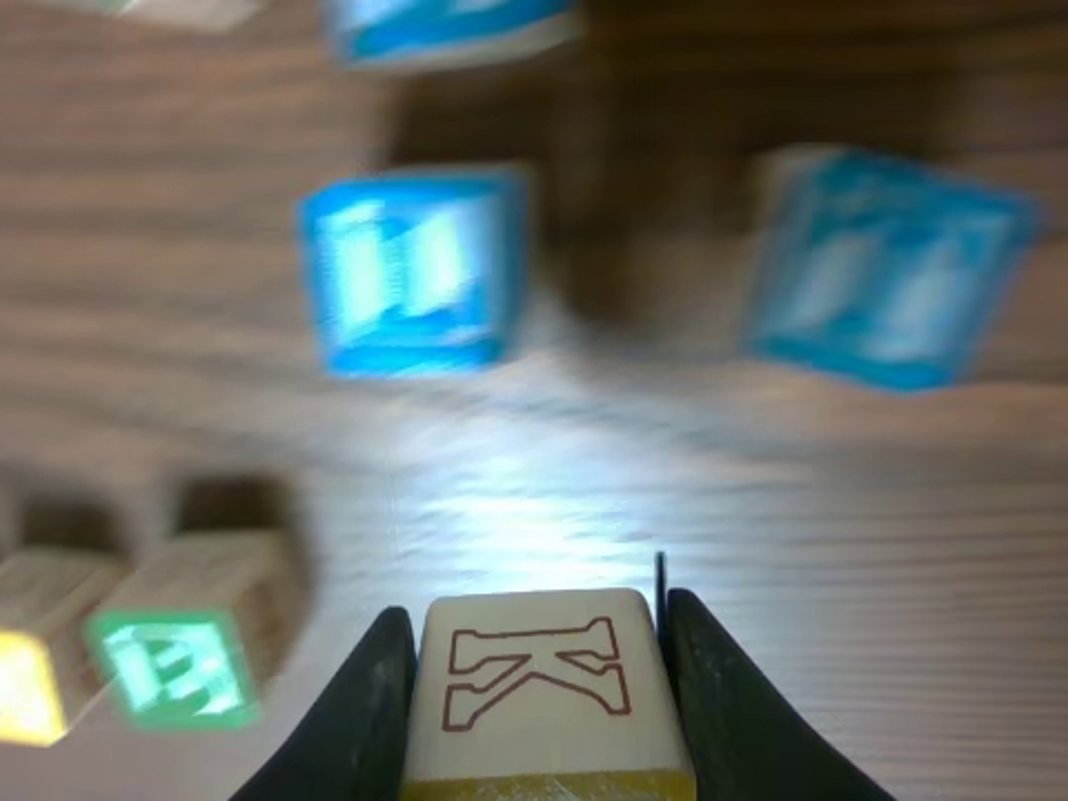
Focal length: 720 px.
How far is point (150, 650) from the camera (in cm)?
15.0
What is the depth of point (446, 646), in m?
0.086
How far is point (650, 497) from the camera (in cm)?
15.5
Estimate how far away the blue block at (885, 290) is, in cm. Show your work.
Real size ≈ 3.1 cm
Edges: (861, 380), (918, 167)
Apparent size = √((918 - 861)² + (380 - 167)²) = 220 px
Distance from the camera = focal length · real size / apparent size = 720 · 3.1 / 220 = 10.1 cm
